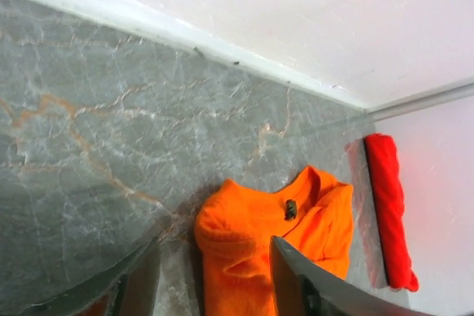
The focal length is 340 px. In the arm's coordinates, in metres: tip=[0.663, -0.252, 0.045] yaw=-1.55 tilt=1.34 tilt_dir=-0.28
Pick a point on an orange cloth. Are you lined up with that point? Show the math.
Orange cloth: pixel (239, 219)
Going straight down, the gripper lands at: (171, 252)
Offset right in the image: about 0.034 m
Offset up in the image: about 0.021 m
Image right, in the arm's axes = (cos(yaw), sin(yaw)) = (cos(-1.55), sin(-1.55)) = (0.021, -1.000)
Image up, in the arm's axes = (-sin(yaw), cos(yaw)) = (1.000, 0.021)
Move = offset right * image right + offset up * image up = 0.034 * (0.021, -1.000) + 0.021 * (1.000, 0.021) = (0.022, -0.034) m
Goal = tip + move = (0.663, -0.252) + (0.022, -0.034) = (0.685, -0.286) m
Distance to move = sqrt(0.022^2 + (-0.034)^2) = 0.040 m
Lined up (within 0.02 m)? 0.040 >= 0.02, so no
